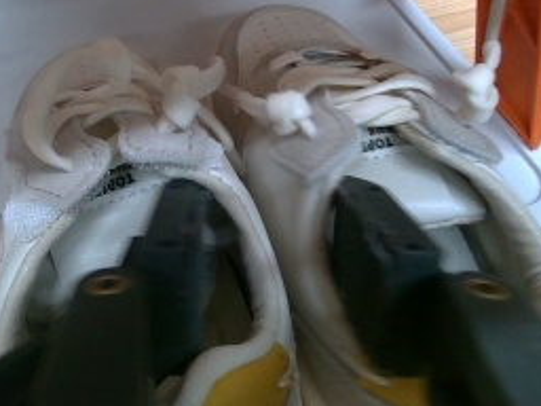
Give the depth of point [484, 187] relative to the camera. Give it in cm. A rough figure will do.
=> The camera is separated from point [484, 187] by 11 cm.
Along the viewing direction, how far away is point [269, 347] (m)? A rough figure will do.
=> The camera sees point [269, 347] at a depth of 0.08 m.
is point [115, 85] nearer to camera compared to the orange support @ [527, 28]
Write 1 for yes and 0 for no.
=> 1
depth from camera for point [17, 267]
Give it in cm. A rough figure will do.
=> Point [17, 267] lies at roughly 8 cm from the camera.
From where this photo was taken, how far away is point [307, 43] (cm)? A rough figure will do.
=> The range from the camera to point [307, 43] is 15 cm.
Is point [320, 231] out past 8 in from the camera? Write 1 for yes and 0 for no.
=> 0
